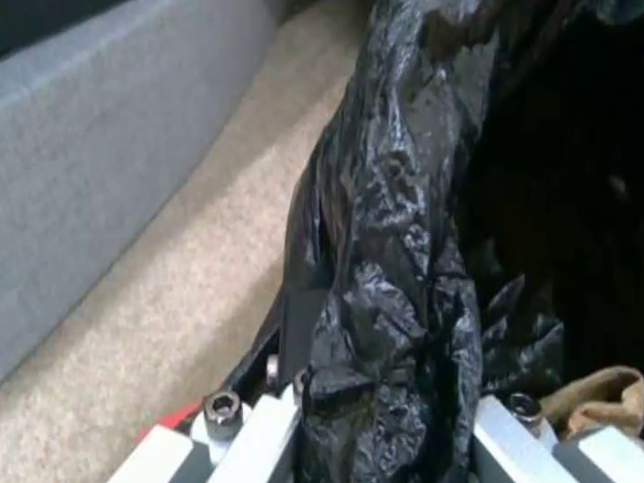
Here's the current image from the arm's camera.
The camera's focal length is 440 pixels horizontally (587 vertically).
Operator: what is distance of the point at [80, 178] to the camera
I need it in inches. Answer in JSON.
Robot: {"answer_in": 15.7}
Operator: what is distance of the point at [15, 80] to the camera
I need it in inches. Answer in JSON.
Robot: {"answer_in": 13.1}
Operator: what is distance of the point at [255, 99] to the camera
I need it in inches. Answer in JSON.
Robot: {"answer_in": 27.0}
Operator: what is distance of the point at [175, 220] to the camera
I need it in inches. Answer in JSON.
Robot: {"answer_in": 20.3}
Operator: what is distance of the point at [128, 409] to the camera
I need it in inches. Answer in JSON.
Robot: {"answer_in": 14.6}
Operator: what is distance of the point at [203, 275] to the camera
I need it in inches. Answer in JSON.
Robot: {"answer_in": 18.5}
